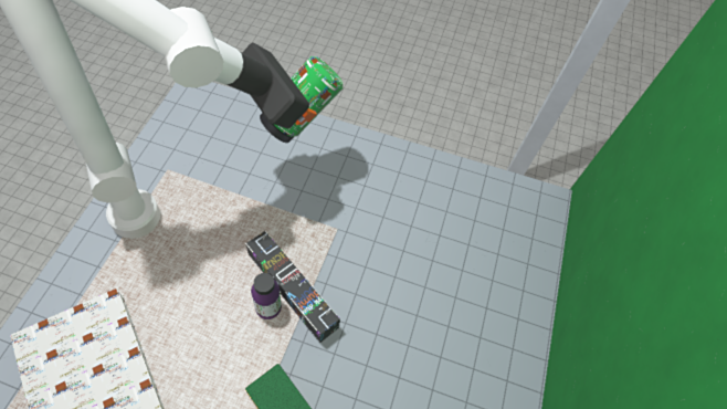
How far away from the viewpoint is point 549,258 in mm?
947

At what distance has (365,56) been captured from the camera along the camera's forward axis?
250.7 cm

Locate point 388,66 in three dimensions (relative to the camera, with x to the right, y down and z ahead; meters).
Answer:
(0.114, -0.644, 2.484)

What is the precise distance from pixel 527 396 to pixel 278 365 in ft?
1.245

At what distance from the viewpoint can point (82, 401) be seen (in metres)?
0.726

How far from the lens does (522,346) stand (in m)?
0.859

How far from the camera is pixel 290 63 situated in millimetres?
2445

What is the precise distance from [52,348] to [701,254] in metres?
0.833

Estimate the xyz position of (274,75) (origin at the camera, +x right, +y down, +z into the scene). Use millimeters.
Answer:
(-126, -181, 739)

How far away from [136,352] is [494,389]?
542mm

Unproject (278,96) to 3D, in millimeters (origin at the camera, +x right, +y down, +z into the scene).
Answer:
(-118, -150, 732)

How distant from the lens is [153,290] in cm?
84.8

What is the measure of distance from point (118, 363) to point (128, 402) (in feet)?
0.200

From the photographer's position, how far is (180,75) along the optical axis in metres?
0.610

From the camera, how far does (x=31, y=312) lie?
0.812 meters

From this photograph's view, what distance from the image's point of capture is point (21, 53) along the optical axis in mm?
2342
